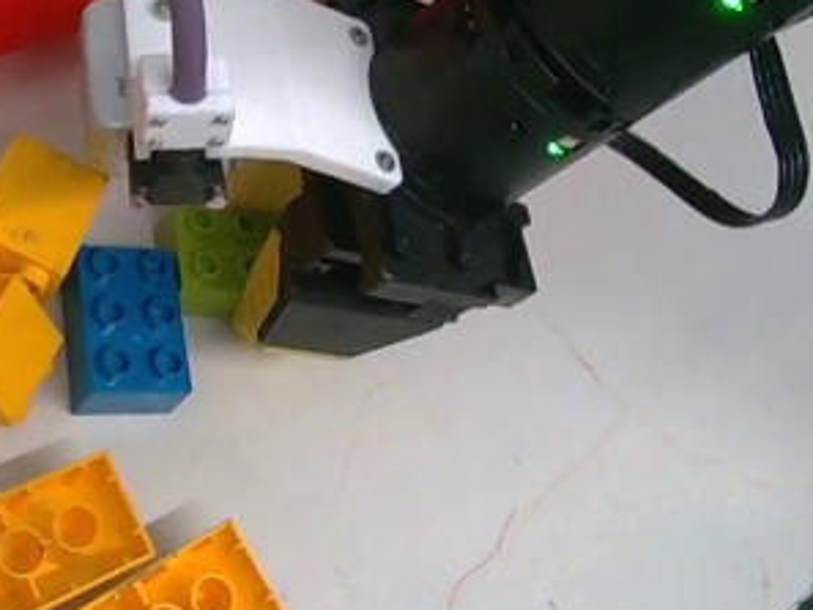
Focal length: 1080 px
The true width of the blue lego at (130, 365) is 0.034 meters.
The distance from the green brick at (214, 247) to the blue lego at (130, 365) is 0.056 meters.
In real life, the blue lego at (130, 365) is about 0.049 meters long.
